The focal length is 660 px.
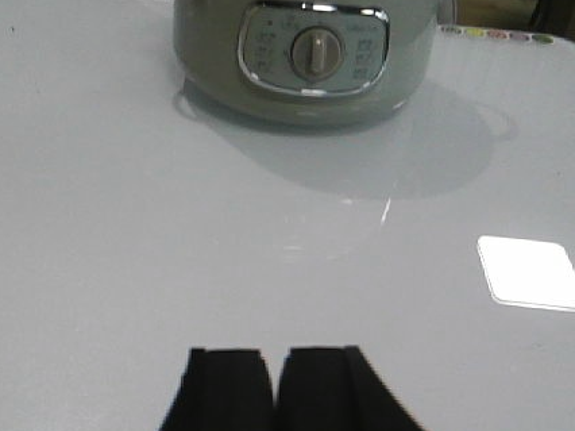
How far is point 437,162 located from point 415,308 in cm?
19.4

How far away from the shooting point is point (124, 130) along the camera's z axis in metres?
0.575

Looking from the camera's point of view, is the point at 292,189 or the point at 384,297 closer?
the point at 384,297

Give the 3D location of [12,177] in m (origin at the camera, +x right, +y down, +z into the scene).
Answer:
(-0.210, -0.029, 0.504)

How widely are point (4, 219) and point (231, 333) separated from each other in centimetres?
19.0

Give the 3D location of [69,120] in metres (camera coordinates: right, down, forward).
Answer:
(-0.191, -0.083, 0.578)

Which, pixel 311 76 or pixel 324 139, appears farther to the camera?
pixel 324 139

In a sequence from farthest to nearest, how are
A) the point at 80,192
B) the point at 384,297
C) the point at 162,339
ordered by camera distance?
the point at 80,192 → the point at 384,297 → the point at 162,339

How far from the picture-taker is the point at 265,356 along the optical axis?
0.388m

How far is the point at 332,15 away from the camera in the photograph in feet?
1.691

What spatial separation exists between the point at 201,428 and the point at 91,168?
0.461m

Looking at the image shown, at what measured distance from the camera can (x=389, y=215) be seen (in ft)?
1.683

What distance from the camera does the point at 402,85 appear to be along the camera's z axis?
593mm

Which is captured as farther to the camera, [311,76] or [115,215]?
[311,76]

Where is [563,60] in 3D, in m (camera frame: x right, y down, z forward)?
(0.324, -0.182, 0.798)

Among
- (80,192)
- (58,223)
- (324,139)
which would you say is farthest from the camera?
(324,139)

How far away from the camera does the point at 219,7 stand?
1.767 feet

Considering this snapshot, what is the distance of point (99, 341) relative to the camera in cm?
38.7

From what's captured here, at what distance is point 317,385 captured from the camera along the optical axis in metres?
0.108

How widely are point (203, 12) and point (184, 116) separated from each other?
96mm

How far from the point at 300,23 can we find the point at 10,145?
0.254 meters

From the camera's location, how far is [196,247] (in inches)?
18.10

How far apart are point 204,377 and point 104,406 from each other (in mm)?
270
